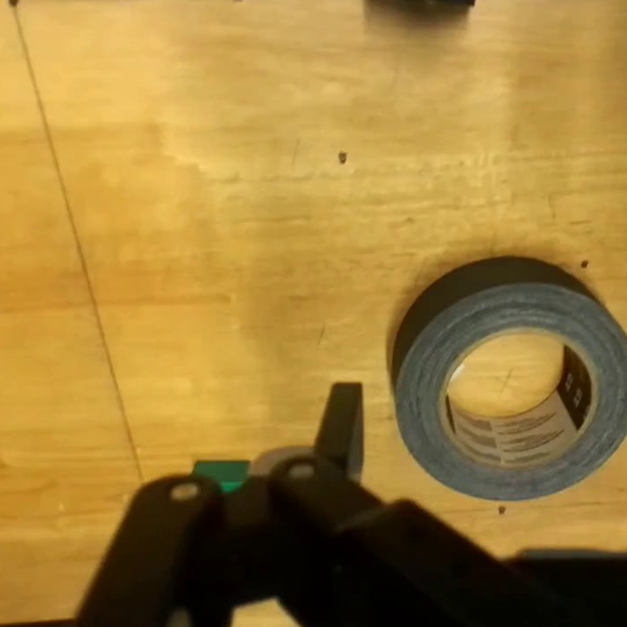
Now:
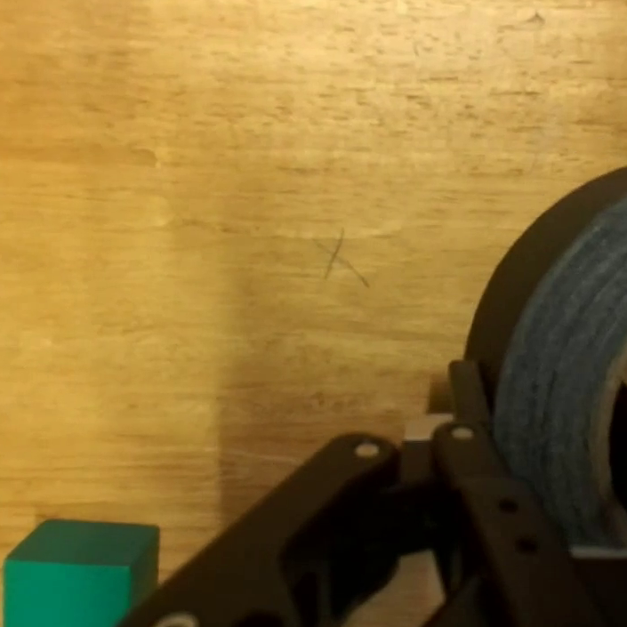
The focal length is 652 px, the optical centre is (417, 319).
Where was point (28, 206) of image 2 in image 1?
[172, 324]
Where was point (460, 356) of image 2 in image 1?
[385, 376]
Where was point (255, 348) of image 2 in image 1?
[287, 379]
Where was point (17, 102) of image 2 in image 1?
[162, 279]
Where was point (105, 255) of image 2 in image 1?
[211, 343]
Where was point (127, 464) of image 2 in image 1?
[232, 434]
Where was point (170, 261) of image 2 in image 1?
[242, 343]
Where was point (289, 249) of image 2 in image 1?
[299, 333]
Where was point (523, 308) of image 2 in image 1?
[398, 382]
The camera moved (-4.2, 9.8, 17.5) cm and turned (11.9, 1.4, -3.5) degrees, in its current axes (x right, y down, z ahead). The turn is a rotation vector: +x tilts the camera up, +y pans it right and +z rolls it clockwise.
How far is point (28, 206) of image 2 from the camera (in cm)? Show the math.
Same point in image 1: (172, 324)
Lens distortion: small
Corrected for the turn = (172, 324) rotated by (-11.9, -1.4, 3.5) degrees = (144, 446)
Parallax in y = 446 - 206 = 240 px
Pixels from centre = 446 - 319 = 127 px
Depth = (focal length · move down - pixels from centre · move ahead) / parallax = (652 · 9.8 - 127 · 17.5) / 240 = (6389.6 - 2222.5) / 240 = 4167.1 / 240 = 17.4 cm
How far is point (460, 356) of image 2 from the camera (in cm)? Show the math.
Same point in image 1: (385, 376)
Lens distortion: small
Corrected for the turn = (385, 376) rotated by (-11.9, -1.4, 3.5) degrees = (359, 514)
Parallax in y = 514 - 356 = 158 px
Pixels from centre = 514 - 319 = 195 px
Depth = (focal length · move down - pixels from centre · move ahead) / parallax = (652 · 9.8 - 195 · 17.5) / 158 = (6389.6 - 3412.5) / 158 = 2977.1 / 158 = 18.8 cm
